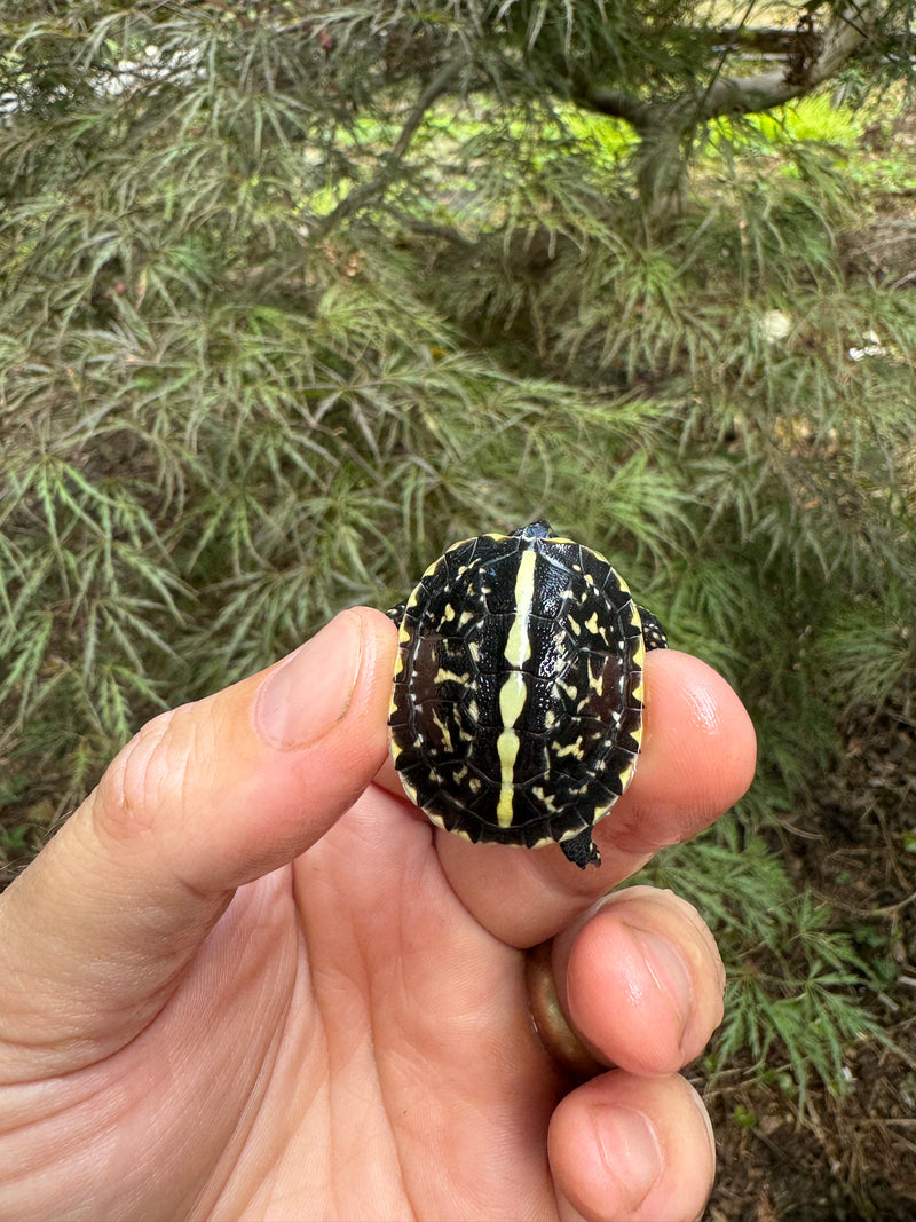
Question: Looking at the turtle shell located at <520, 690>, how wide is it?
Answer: The turtle shell located at <520, 690>: about 2.4 cm.

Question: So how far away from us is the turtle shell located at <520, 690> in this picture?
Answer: I'd estimate 10.7 cm.

